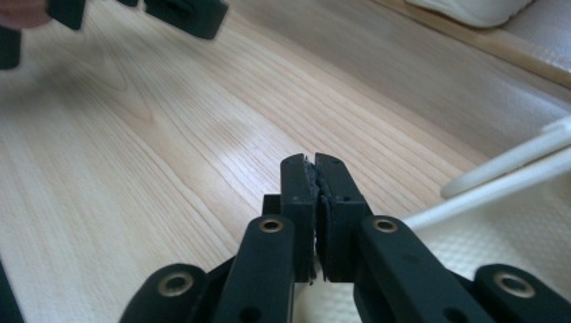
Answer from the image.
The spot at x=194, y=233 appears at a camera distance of 15 centimetres.
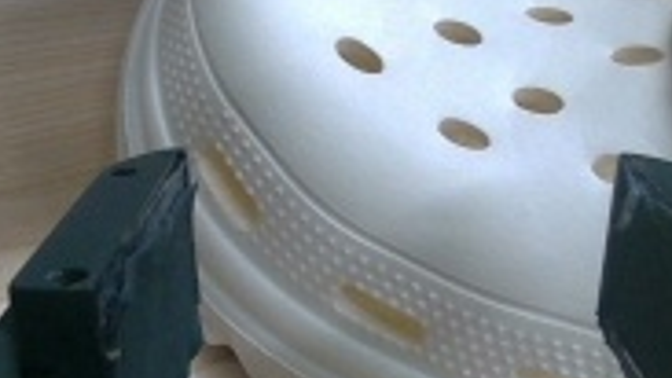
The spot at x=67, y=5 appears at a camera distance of 22 centimetres.
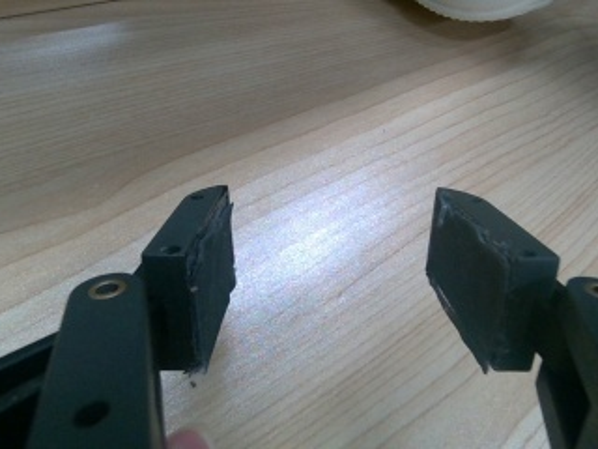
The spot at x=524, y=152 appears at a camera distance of 20 centimetres.
